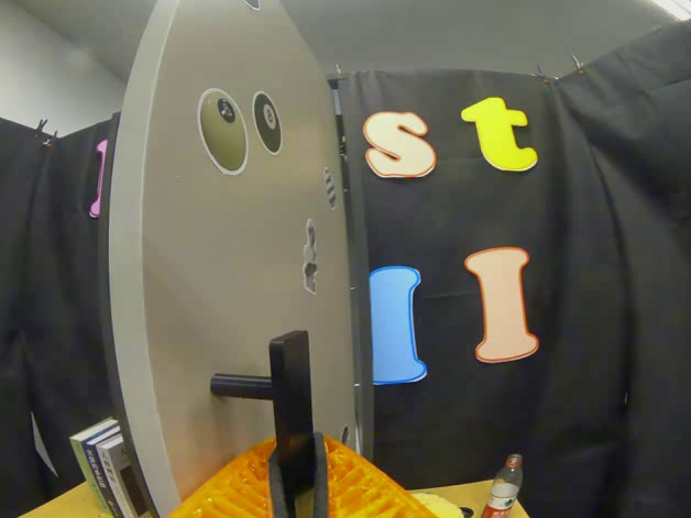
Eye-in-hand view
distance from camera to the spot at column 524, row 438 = 77 centimeters
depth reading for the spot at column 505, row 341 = 82 centimeters
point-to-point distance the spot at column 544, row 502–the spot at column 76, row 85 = 254 centimeters
